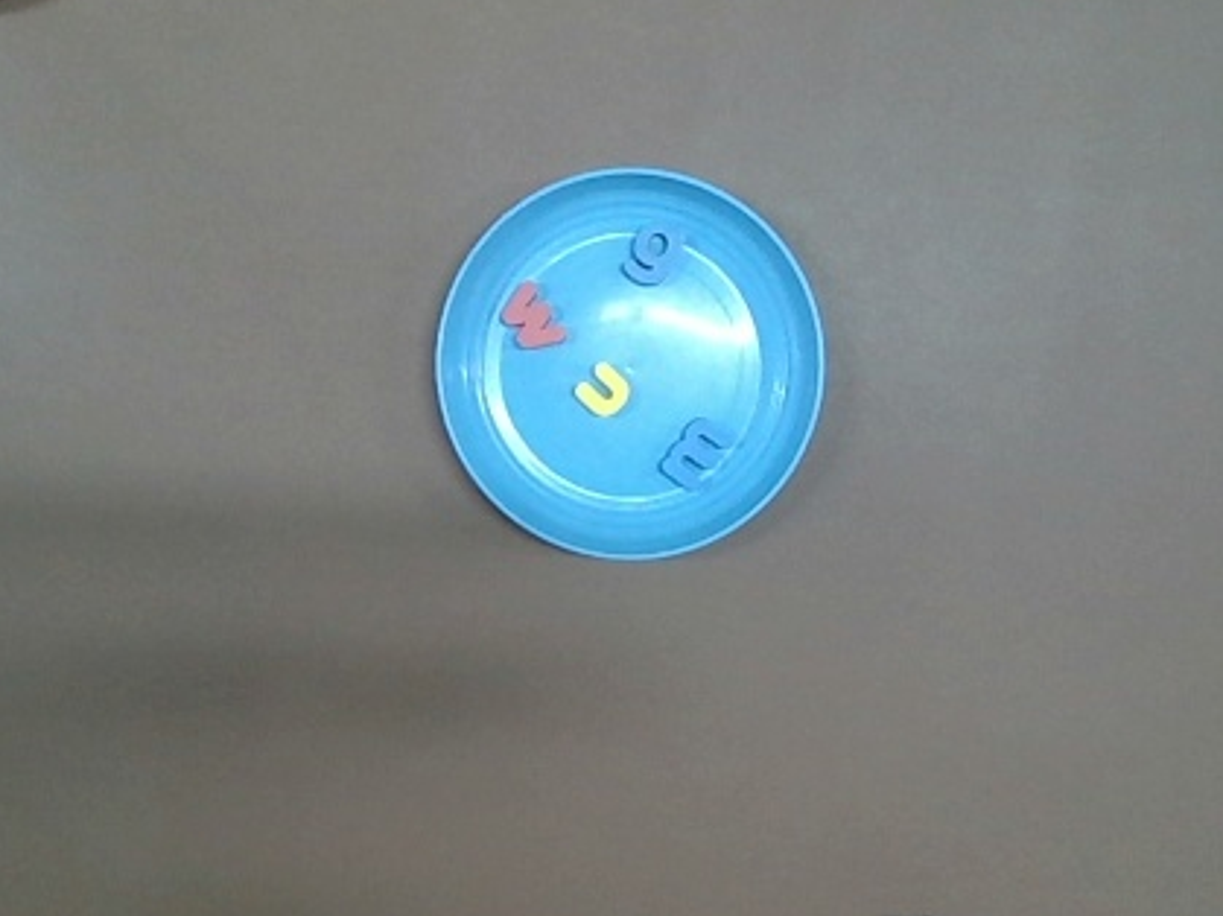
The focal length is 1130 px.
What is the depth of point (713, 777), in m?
0.624
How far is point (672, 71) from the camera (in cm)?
57.6
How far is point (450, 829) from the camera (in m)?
0.627
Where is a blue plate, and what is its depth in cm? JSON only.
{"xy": [629, 334], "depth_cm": 58.9}
